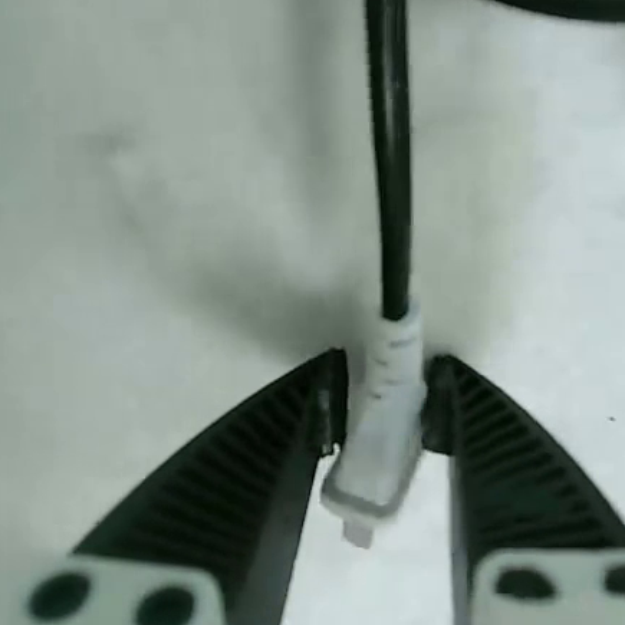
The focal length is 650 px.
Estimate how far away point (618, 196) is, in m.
0.11
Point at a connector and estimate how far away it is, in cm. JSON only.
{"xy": [367, 484], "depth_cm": 13.0}
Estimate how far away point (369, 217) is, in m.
0.12
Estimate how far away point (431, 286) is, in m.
0.12
